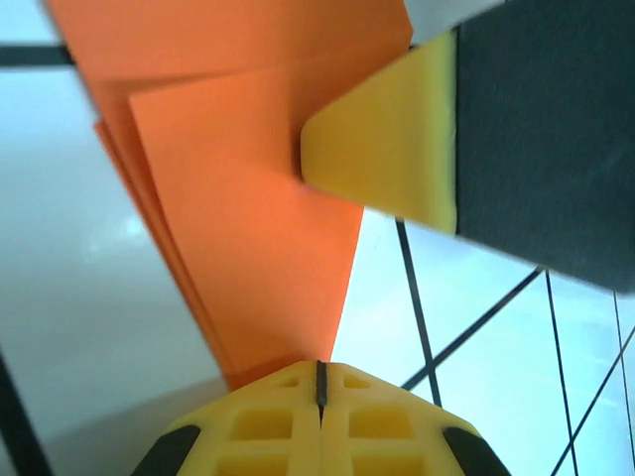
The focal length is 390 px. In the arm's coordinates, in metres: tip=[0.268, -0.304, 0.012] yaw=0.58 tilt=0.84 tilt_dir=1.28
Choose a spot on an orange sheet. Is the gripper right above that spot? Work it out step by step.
Orange sheet: pixel (223, 78)
Spot straight below the gripper: (309, 378)
Error right in the image ~ -0.024 m
Error up in the image ~ 0.069 m
Image right, in the arm's axes = (cos(yaw), sin(yaw)) = (cos(0.58), sin(0.58)) = (0.836, 0.548)
Image up, in the arm's axes = (-sin(yaw), cos(yaw)) = (-0.548, 0.836)
Move = error right * image right + error up * image up = -0.024 * (0.836, 0.548) + 0.069 * (-0.548, 0.836) = (-0.058, 0.045) m
New position = tip + move = (0.268, -0.304) + (-0.058, 0.045) = (0.210, -0.259) m
Distance to move = sqrt((-0.058)**2 + 0.045**2) = 0.073 m
Lined up (within 0.02 m)? 0.073 >= 0.02, so no
